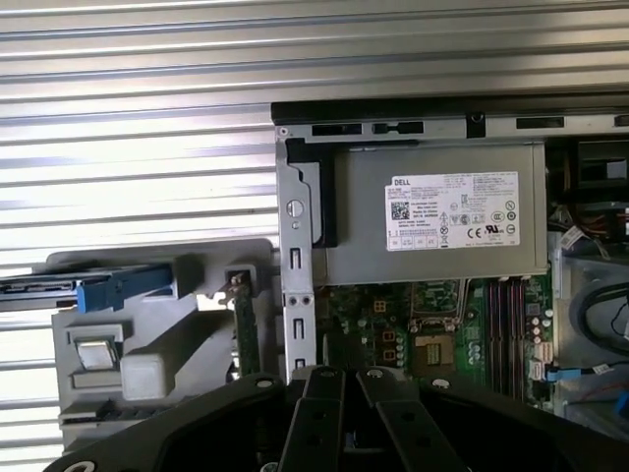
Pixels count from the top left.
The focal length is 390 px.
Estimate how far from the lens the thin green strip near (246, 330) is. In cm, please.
Somewhere near 32.0 cm.

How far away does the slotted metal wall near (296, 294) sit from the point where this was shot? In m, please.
Maybe 0.209 m.

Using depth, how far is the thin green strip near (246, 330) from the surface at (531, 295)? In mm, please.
Close to 271 mm.

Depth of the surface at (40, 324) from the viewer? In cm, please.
38.1 cm.

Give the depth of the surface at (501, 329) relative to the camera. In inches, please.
Looks like 14.4 in.

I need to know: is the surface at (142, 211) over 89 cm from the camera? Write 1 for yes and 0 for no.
0

